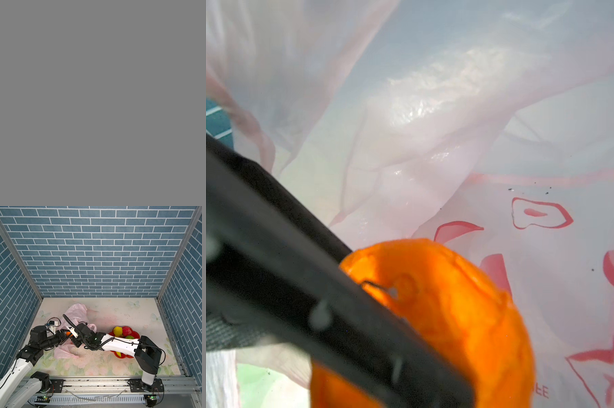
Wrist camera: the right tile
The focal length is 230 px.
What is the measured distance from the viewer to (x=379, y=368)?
2.30 inches

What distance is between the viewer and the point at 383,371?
5.9 cm

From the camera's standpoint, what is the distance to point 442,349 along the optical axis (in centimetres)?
7.4

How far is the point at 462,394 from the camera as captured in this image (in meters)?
0.063
